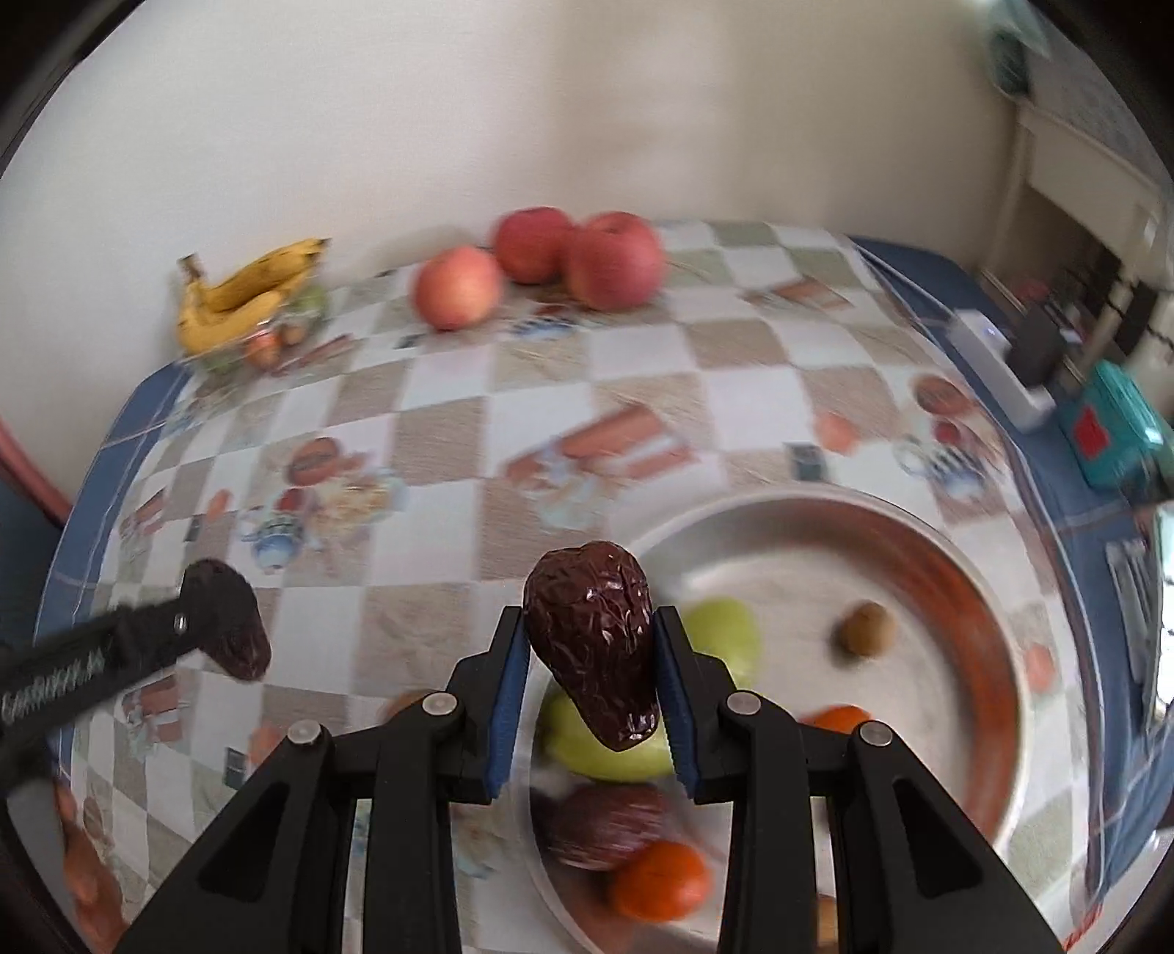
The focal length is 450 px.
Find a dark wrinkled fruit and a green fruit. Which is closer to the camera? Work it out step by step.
Dark wrinkled fruit: pixel (585, 604), depth ≈ 9.3 cm
Green fruit: pixel (723, 627), depth ≈ 15.4 cm
Depths: 9.3 < 15.4
Closer: dark wrinkled fruit
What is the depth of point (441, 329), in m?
0.320
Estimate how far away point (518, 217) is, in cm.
31.2
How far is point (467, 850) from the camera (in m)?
0.142
